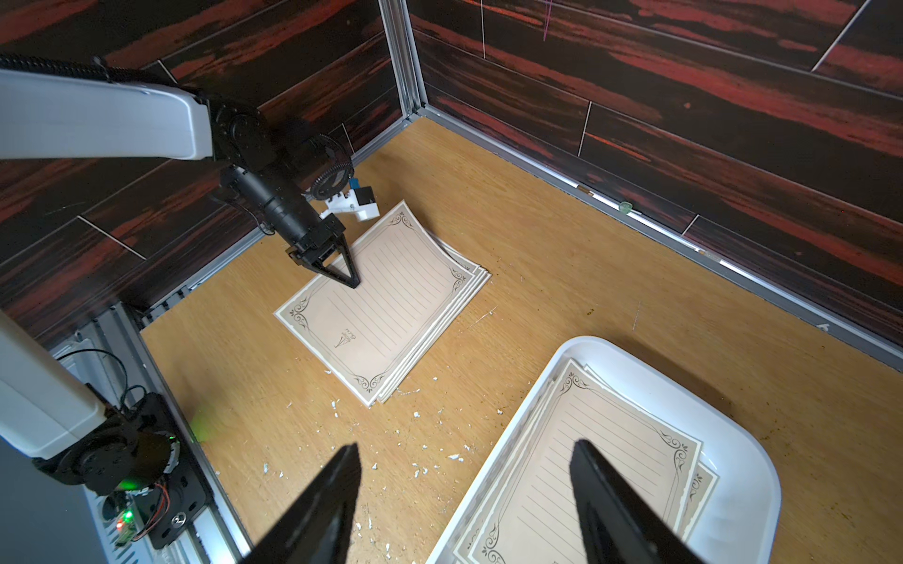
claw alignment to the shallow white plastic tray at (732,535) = Right 28.3 centimeters, down 27.9 centimeters.
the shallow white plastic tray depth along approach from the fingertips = 12.1 centimeters.
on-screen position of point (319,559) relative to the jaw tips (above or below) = Below.
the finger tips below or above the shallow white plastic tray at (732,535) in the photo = Above.
